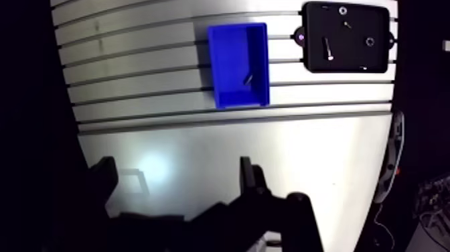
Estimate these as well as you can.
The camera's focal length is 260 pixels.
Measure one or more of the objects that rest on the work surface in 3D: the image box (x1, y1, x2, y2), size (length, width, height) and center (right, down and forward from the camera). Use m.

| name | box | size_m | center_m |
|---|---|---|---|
| blue plastic bin | [208, 23, 269, 109] | [0.161, 0.105, 0.066] | [0.027, -0.116, 0.484] |

